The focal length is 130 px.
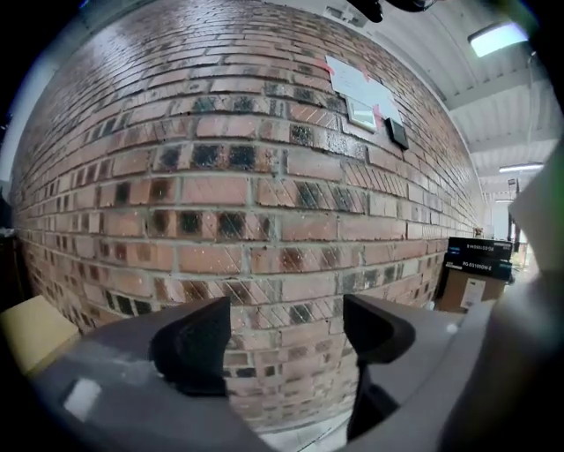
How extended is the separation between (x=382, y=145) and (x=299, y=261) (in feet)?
1.226

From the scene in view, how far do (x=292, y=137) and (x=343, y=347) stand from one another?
1.737 ft

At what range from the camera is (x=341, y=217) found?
0.255 metres

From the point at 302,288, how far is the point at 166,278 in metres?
0.251

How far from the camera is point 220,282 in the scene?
20.7cm

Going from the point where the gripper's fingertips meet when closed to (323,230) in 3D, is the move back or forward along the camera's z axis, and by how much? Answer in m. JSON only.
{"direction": "forward", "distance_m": 0.137}

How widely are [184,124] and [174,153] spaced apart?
0.063m

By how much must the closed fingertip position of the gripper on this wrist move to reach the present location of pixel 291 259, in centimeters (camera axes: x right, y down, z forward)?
(0.0, -0.1, 12.5)

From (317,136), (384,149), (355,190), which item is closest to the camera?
(317,136)

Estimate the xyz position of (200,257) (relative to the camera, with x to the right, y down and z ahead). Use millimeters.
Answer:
(-143, 44, 197)

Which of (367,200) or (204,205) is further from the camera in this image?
(367,200)

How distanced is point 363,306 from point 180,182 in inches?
11.01

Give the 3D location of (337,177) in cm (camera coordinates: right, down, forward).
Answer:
(10.2, -10.6, 24.8)

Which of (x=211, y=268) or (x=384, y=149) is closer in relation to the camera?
(x=211, y=268)

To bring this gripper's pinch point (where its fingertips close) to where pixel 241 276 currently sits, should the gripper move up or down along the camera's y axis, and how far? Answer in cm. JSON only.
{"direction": "down", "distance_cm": 2.5}

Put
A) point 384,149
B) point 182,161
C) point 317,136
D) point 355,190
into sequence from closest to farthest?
point 182,161, point 317,136, point 355,190, point 384,149

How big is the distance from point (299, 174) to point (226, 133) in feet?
0.496

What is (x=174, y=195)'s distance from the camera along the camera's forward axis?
0.181m

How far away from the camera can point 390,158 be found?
286mm

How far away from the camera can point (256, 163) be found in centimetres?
21.0

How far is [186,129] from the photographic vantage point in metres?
0.175

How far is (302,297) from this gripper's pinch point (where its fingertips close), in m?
0.158

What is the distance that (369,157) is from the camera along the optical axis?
0.267 metres

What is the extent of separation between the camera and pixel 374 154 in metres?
0.270

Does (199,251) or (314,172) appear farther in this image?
(314,172)

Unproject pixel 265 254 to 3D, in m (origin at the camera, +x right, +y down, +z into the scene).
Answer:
(-0.036, 0.041, 0.224)

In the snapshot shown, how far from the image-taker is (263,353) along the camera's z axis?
23.4cm
